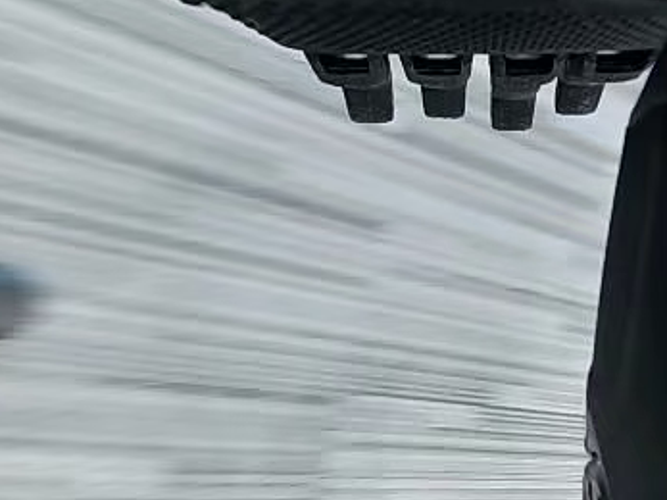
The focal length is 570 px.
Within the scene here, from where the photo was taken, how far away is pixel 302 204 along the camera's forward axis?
27.18 inches

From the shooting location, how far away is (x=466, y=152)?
0.793m

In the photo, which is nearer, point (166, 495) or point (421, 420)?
point (166, 495)

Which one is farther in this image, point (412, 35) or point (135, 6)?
point (135, 6)

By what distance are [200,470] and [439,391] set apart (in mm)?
299

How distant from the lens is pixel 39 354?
58.8 centimetres

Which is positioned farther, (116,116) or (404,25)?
(116,116)

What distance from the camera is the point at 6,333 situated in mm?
579

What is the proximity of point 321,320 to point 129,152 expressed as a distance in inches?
10.53

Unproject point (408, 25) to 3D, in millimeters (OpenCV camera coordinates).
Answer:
(9, -27, 67)

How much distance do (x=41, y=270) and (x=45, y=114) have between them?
0.459ft

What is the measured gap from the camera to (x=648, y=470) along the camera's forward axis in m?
0.053

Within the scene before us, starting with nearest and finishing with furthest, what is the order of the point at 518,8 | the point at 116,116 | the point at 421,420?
the point at 518,8 → the point at 116,116 → the point at 421,420

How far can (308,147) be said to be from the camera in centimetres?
69.4

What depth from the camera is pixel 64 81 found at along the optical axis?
1.943 feet

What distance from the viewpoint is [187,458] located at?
2.104 feet

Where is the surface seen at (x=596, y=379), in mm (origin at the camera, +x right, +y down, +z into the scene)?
(30, 15, 63)

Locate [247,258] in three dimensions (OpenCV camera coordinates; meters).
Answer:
(-0.089, 0.008, 0.664)

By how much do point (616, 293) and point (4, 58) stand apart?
0.629 meters

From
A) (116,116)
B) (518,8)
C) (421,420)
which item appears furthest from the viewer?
(421,420)

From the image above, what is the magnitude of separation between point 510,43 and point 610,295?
3.6cm

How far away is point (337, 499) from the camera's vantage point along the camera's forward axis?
714 mm

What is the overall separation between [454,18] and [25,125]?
59.6 cm
